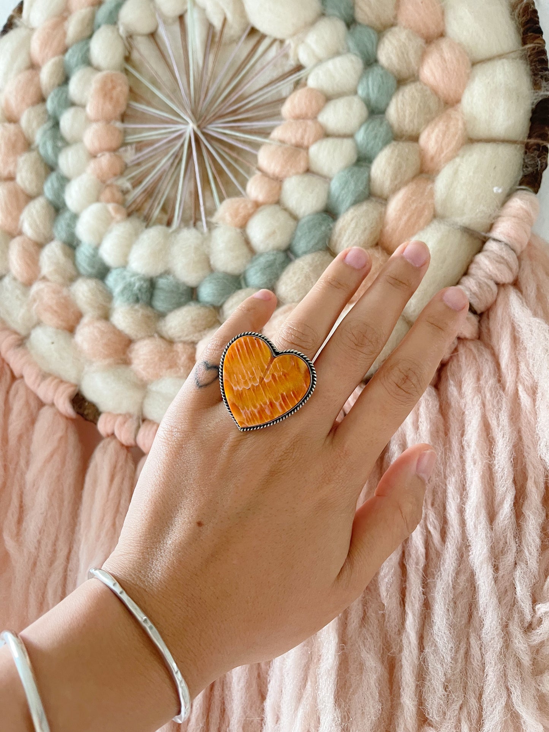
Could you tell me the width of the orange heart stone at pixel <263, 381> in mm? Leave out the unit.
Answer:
33
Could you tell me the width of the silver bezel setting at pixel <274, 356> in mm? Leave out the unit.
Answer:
37
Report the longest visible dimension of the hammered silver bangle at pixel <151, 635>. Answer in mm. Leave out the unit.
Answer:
60
